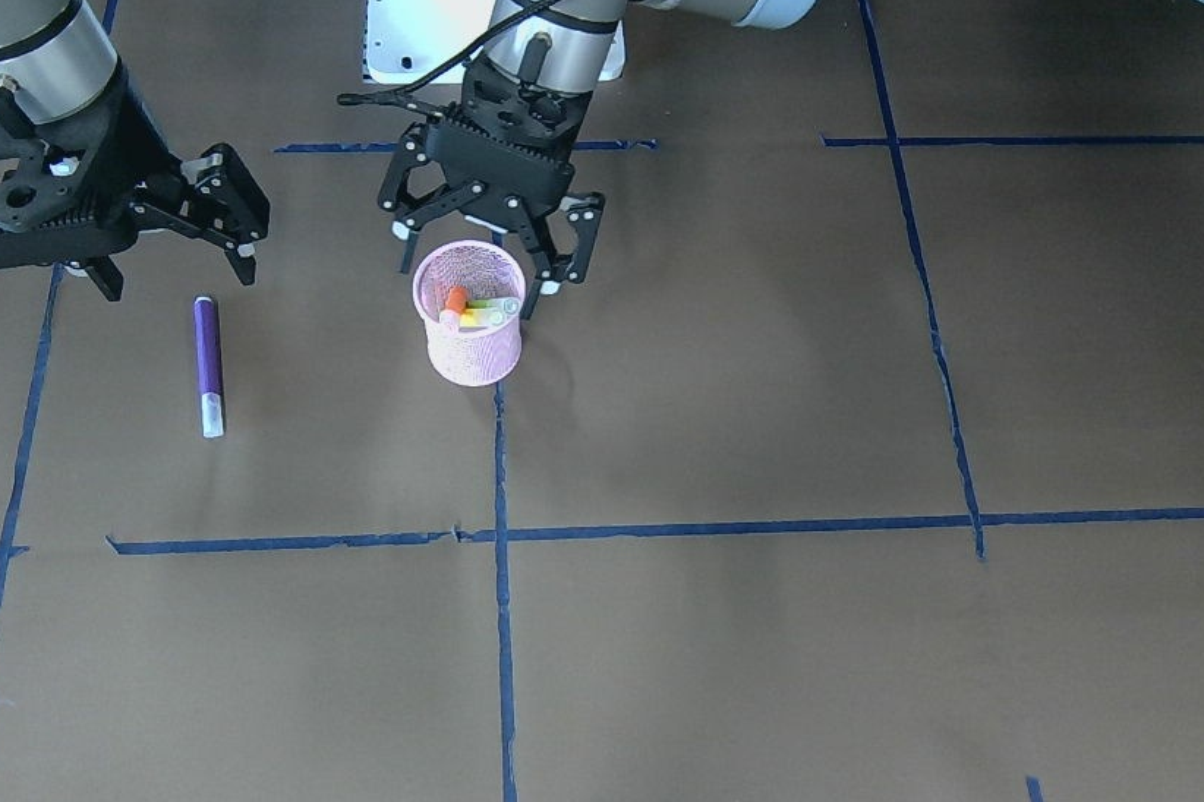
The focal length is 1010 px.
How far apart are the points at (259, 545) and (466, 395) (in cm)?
21.2
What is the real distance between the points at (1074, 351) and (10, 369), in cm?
94.9
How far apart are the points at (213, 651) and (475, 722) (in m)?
0.212
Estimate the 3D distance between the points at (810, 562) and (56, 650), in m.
0.603
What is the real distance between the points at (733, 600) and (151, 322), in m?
0.562
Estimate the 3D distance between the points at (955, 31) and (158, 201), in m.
0.863
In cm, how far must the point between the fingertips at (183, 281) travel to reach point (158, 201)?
9.0
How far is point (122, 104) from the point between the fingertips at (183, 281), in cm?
16.4
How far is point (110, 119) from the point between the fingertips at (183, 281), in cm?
16.4
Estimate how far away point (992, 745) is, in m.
0.781
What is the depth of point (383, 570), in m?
0.816
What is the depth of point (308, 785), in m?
0.751
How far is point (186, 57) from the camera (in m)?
1.019
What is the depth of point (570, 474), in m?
0.857
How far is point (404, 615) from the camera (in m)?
0.806
